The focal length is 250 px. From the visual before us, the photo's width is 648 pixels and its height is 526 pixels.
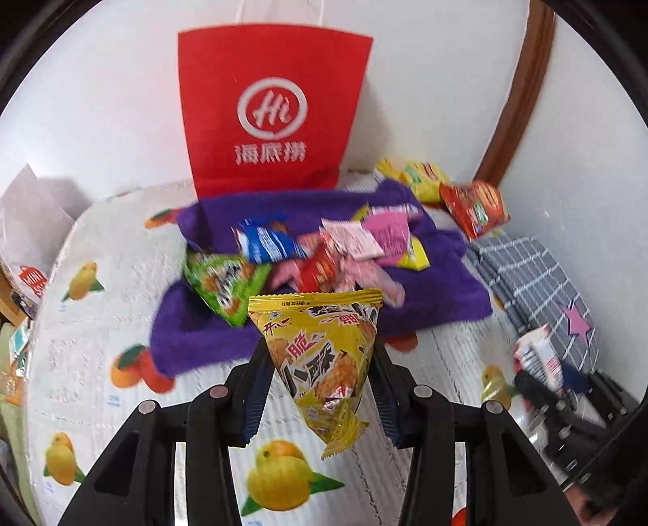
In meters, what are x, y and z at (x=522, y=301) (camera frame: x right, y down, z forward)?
(0.284, 0.029, 0.263)

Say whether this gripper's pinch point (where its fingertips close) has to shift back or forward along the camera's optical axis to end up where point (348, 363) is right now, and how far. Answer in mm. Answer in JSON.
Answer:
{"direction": "back", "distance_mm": 45}

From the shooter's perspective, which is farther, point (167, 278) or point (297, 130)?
point (297, 130)

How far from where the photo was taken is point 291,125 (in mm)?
270

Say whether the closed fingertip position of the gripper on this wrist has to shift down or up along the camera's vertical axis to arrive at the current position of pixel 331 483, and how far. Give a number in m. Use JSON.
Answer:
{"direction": "down", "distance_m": 0.129}

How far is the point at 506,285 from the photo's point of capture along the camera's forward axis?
28.6cm

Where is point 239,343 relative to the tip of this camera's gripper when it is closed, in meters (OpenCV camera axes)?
(-0.066, 0.017, 0.063)

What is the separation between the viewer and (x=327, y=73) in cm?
21.8

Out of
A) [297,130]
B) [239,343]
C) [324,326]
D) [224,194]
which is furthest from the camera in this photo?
[224,194]

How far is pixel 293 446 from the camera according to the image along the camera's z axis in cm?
17.0

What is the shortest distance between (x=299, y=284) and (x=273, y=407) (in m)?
0.109

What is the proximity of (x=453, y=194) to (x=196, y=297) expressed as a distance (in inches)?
17.32

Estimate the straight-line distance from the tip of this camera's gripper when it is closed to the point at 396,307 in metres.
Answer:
0.123

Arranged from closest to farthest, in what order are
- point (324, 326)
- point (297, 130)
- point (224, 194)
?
point (324, 326) → point (297, 130) → point (224, 194)

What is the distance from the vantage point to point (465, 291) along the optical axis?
259 mm

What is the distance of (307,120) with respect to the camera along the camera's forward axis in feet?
0.884

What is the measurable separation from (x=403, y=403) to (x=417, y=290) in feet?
0.774

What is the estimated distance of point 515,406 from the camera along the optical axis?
19.8 cm

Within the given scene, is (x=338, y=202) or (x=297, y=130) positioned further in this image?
(x=338, y=202)

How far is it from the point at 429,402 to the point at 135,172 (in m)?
0.530

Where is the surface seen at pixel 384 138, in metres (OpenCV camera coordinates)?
(0.134, -0.294, 0.439)

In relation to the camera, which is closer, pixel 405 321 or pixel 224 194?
pixel 405 321

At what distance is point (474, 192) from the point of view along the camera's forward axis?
0.387 metres

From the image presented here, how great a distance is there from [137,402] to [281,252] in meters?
0.200

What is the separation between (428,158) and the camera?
1.645 ft

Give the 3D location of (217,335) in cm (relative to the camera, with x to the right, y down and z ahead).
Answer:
(-8.3, 4.4, 18.7)

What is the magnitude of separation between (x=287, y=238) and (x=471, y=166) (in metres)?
0.620
